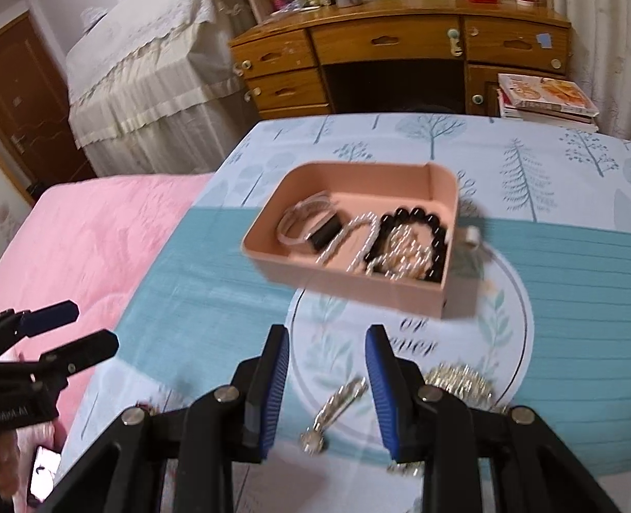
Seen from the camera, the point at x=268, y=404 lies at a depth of 3.1 in.
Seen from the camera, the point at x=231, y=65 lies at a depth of 43.5 in.
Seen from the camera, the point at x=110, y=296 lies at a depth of 22.7 in.
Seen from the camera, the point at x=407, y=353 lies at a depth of 8.7 in.
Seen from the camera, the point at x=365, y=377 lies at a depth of 8.7 in.
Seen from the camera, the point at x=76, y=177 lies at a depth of 94.0 in.
